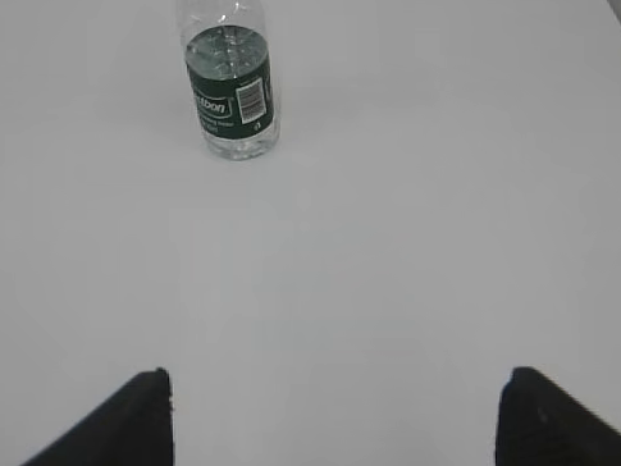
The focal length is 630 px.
Ignoring sideways offset, the bottle at pixel (228, 72) is ahead of the fingertips along the tool axis by 0.34 m.
The lateral correction needed for the bottle at pixel (228, 72) is to the left.
